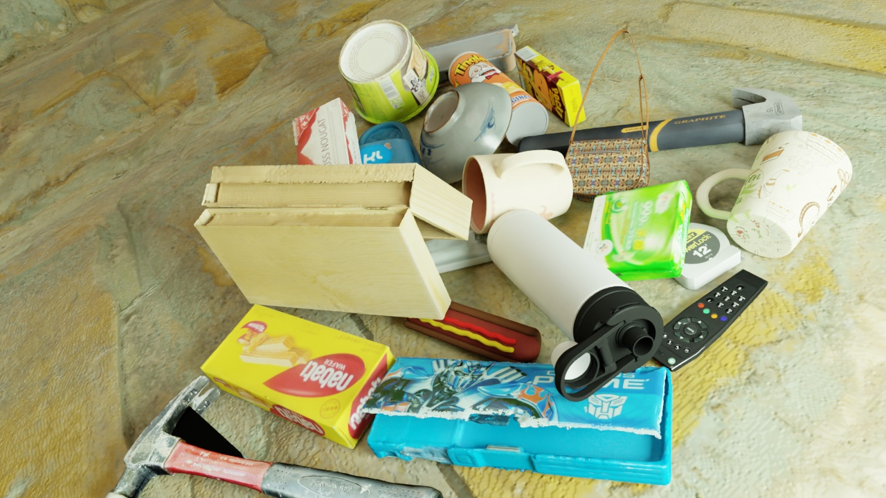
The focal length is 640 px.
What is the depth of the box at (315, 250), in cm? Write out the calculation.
Edges: (199, 215), (466, 239)
Real span across the view ~ 27.0 cm
Span in the image = sqrt((466 - 199)**2 + (239 - 215)**2) = 268 px
Depth = focal length * real span / span in the image = 640 * 27.0 / 268 = 64.5 cm
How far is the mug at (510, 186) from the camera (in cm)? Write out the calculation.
Edges: (462, 191), (572, 191)
Real span across the view ~ 11.9 cm
Span in the image = 572 - 462 = 110 px
Depth = focal length * real span / span in the image = 640 * 11.9 / 110 = 69.2 cm
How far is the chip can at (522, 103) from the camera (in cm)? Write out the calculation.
Edges: (459, 54), (539, 134)
Real span across the view ~ 15.9 cm
Span in the image = sqrt((539 - 459)**2 + (134 - 54)**2) = 113 px
Depth = focal length * real span / span in the image = 640 * 15.9 / 113 = 90.1 cm
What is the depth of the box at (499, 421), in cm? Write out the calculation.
Edges: (363, 410), (671, 421)
Real span across the view ~ 25.1 cm
Span in the image = sqrt((671 - 363)**2 + (421 - 410)**2) = 308 px
Depth = focal length * real span / span in the image = 640 * 25.1 / 308 = 52.2 cm
